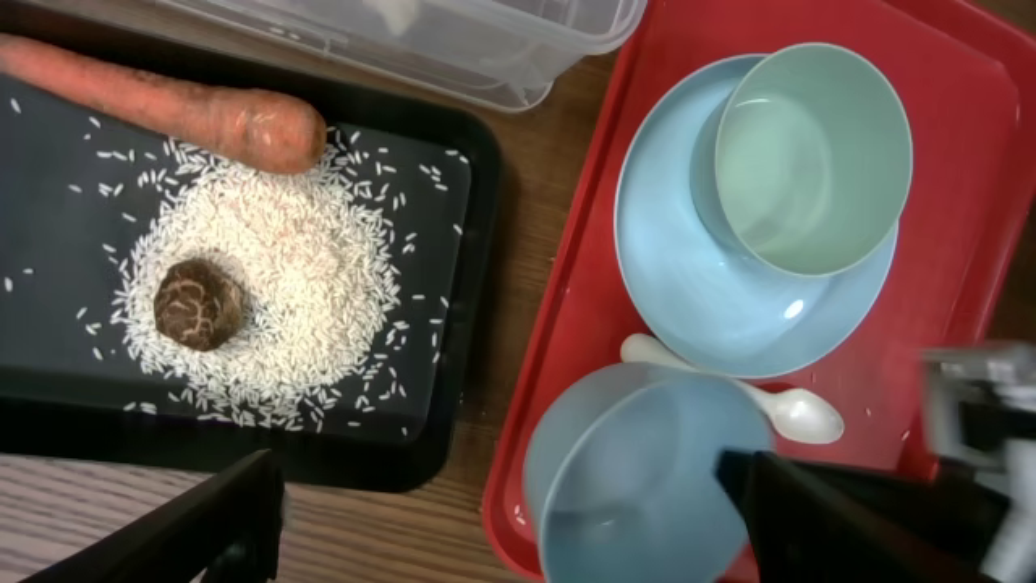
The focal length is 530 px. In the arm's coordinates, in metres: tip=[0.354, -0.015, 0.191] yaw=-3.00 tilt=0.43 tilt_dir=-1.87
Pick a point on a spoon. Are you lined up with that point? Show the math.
Spoon: at (806, 421)
Going straight down, the gripper lands at: (447, 329)
Error right in the picture ≈ 0.221 m
Error up in the picture ≈ -0.062 m
Picture right, in the arm's axes = (cos(yaw), sin(yaw)) = (cos(-3.00), sin(-3.00)) = (-0.990, -0.141)
Picture up, in the arm's axes = (-sin(yaw), cos(yaw)) = (0.141, -0.990)
Move = error right × picture right + error up × picture up = 0.221 × (-0.990, -0.141) + (-0.062) × (0.141, -0.990) = (-0.228, 0.030) m
New position = tip + move = (0.354, -0.015) + (-0.228, 0.030) = (0.126, 0.015) m
Distance to move = √((-0.228)² + 0.030²) = 0.230 m
Lined up (within 0.02 m)? 0.230 ≥ 0.02, so no
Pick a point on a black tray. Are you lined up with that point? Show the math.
Black tray: at (62, 418)
Going straight down, the gripper lands at: (447, 329)
Error right in the picture ≈ -0.186 m
Error up in the picture ≈ -0.039 m
Picture right, in the arm's axes = (cos(yaw), sin(yaw)) = (cos(-3.00), sin(-3.00)) = (-0.990, -0.141)
Picture up, in the arm's axes = (-sin(yaw), cos(yaw)) = (0.141, -0.990)
Move = error right × picture right + error up × picture up = -0.186 × (-0.990, -0.141) + (-0.039) × (0.141, -0.990) = (0.179, 0.065) m
New position = tip + move = (0.354, -0.015) + (0.179, 0.065) = (0.533, 0.050) m
Distance to move = √(0.179² + 0.065²) = 0.190 m
Lined up (within 0.02 m)? 0.190 ≥ 0.02, so no
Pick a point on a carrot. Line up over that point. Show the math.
Carrot: at (256, 127)
Going straight down, the gripper lands at: (447, 329)
Error right in the picture ≈ -0.086 m
Error up in the picture ≈ 0.096 m
Picture right, in the arm's axes = (cos(yaw), sin(yaw)) = (cos(-3.00), sin(-3.00)) = (-0.990, -0.141)
Picture up, in the arm's axes = (-sin(yaw), cos(yaw)) = (0.141, -0.990)
Move = error right × picture right + error up × picture up = -0.086 × (-0.990, -0.141) + 0.096 × (0.141, -0.990) = (0.099, -0.083) m
New position = tip + move = (0.354, -0.015) + (0.099, -0.083) = (0.453, -0.098) m
Distance to move = √(0.099² + (-0.083)²) = 0.129 m
Lined up before the move (within 0.02 m)? 0.129 ≥ 0.02, so no
